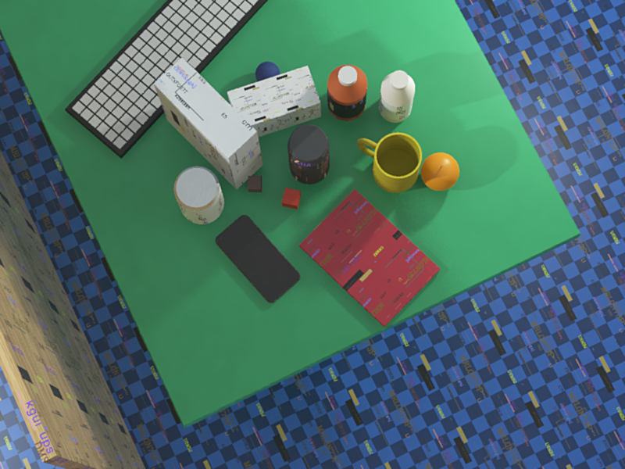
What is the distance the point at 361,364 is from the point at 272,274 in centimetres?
67.9

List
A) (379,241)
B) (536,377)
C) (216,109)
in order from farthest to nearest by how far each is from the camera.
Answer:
(536,377)
(379,241)
(216,109)

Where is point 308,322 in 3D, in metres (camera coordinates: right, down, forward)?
(-0.007, 0.146, 2.341)

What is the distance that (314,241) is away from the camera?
2.36 metres

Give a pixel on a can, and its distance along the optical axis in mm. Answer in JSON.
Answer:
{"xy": [199, 195], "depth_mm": 2276}

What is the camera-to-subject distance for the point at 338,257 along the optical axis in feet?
7.72

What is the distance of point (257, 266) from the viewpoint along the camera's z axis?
92.66 inches

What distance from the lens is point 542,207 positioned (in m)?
2.38

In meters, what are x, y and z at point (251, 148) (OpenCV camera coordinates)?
(-0.098, -0.137, 2.258)

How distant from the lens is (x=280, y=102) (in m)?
2.34

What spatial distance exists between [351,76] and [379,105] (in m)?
0.15

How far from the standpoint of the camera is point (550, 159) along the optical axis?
10.056 feet

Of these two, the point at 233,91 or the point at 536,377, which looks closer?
the point at 233,91

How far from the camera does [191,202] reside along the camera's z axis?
2274 millimetres

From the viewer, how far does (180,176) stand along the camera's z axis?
2283 millimetres

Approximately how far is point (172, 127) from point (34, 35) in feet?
0.97

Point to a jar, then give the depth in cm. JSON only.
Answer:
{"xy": [308, 154], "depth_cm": 225.6}

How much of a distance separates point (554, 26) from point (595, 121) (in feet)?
0.77

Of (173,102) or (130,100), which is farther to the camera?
(130,100)
